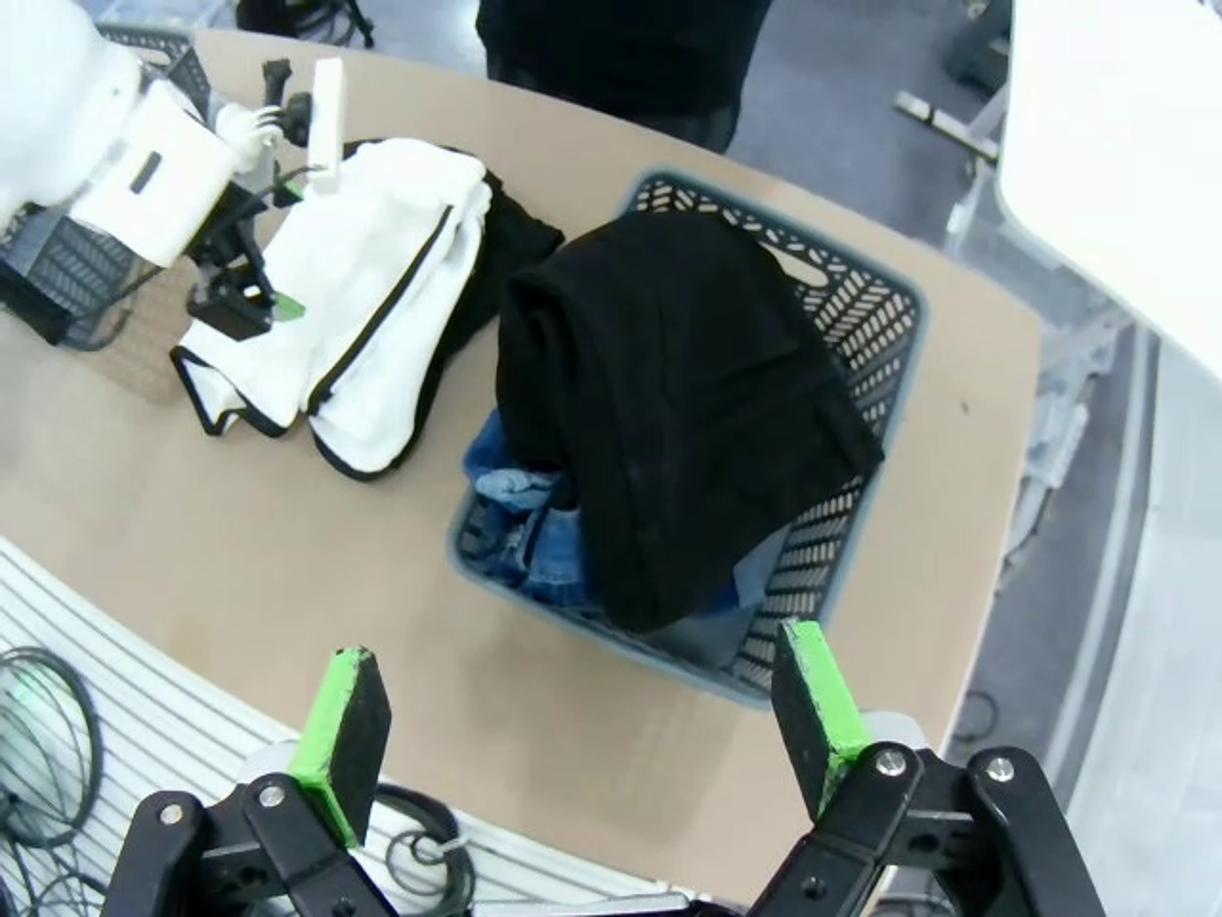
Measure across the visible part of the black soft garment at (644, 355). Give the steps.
Actual size ≈ 19.8 cm
Edge pixels: (577, 241), (755, 544)
Apparent size = √((755 - 577)² + (544 - 241)²) = 351 px
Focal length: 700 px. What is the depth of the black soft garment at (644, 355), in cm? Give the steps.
Distance = focal length · actual size / apparent size = 700 · 19.8 / 351 = 39.5 cm
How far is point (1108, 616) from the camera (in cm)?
141.3
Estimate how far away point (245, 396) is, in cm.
47.6
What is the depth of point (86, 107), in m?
0.21
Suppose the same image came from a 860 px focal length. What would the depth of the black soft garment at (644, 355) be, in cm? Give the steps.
Distance = focal length · actual size / apparent size = 860 · 19.8 / 351 = 48.5 cm
